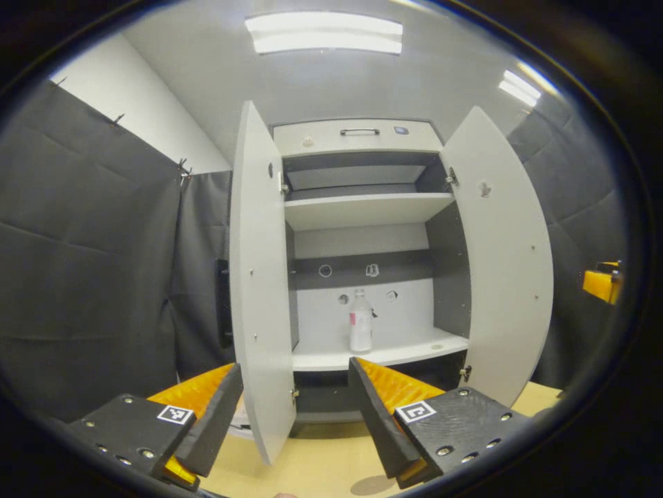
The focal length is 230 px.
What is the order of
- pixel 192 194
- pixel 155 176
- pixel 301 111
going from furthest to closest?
pixel 301 111, pixel 192 194, pixel 155 176

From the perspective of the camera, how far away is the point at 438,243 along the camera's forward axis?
72.9 centimetres

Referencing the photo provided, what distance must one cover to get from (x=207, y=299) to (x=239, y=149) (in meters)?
0.971

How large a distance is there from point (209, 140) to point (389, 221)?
8.892ft

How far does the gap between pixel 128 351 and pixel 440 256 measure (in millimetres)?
1334

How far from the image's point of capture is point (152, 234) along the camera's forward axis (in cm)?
86.9

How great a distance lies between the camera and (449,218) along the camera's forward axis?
629mm

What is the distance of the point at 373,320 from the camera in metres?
0.758

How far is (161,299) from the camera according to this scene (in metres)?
0.846

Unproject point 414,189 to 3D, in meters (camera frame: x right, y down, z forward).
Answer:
(0.334, -0.259, 0.804)

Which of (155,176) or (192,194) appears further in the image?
(192,194)

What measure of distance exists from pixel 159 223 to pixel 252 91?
1.862m

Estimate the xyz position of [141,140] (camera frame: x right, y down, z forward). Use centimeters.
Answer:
(-102.7, -73.7, 75.4)

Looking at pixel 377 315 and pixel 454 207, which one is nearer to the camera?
pixel 454 207

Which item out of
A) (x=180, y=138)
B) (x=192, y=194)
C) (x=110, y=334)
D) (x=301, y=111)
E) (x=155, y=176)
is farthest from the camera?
(x=301, y=111)

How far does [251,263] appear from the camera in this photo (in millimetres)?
299

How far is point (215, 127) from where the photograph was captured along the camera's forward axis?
2095mm

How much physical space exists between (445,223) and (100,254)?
4.288ft

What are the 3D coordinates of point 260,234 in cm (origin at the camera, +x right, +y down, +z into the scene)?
(-11.8, -2.9, 35.3)

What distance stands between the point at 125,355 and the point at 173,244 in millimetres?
764

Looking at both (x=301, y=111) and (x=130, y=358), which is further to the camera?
(x=301, y=111)

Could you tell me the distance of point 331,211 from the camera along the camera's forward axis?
648 mm

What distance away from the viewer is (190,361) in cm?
86.7
